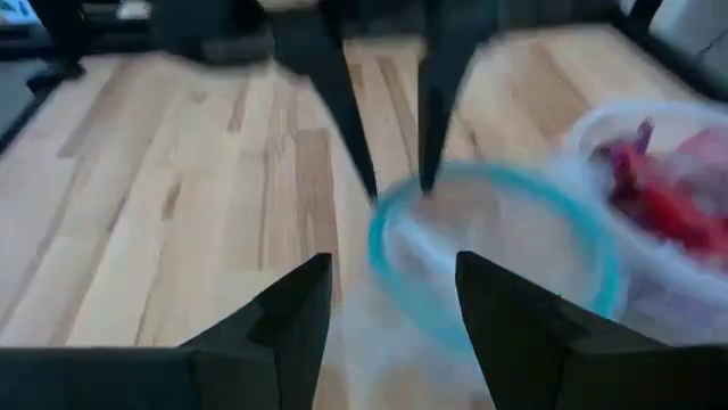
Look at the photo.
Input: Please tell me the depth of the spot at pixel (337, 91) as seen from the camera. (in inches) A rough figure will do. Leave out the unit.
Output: 6
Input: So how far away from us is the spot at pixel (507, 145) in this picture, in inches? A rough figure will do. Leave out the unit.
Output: 14
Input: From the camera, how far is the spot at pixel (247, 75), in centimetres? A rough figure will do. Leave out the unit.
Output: 45
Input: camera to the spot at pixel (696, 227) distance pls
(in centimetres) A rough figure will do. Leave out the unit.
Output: 20
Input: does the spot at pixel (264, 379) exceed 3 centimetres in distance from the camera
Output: yes
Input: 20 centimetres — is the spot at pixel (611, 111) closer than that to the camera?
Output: no
